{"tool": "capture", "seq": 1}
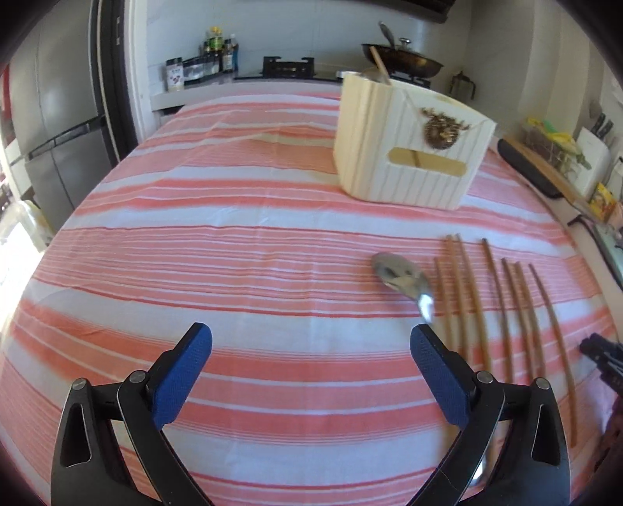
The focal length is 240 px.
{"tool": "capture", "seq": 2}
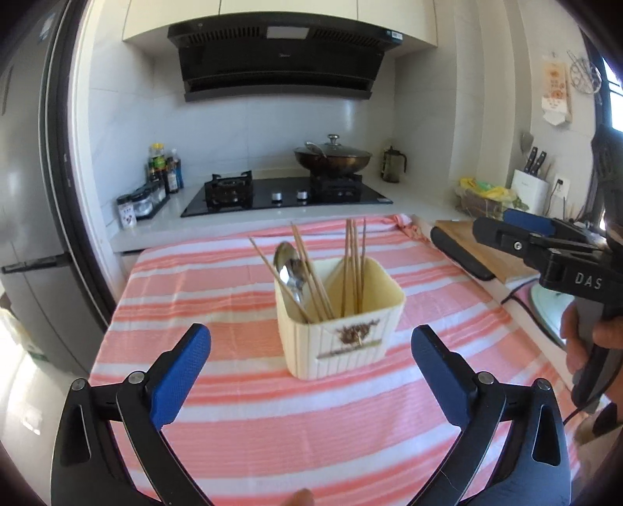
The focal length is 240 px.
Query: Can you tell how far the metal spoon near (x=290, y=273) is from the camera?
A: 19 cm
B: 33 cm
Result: B
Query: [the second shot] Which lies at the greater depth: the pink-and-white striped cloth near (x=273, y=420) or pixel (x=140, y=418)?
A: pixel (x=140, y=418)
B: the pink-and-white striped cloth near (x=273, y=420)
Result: B
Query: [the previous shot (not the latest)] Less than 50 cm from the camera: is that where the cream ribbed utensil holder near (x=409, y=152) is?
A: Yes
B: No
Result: A
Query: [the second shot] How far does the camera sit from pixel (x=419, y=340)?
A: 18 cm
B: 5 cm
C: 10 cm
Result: C
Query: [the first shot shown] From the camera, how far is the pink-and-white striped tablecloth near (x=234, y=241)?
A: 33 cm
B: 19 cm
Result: B
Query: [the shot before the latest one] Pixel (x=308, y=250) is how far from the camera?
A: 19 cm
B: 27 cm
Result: A
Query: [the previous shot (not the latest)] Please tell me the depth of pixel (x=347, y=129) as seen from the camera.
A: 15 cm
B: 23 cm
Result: B
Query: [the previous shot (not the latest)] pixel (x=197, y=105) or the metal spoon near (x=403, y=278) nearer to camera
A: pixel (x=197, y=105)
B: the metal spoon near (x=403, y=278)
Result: B
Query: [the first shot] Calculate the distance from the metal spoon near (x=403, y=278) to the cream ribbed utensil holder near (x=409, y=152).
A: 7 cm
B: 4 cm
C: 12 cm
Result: C
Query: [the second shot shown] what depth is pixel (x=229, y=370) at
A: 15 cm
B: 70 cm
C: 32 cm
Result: C
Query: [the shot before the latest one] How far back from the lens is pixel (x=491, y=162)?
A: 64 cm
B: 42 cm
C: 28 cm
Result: B
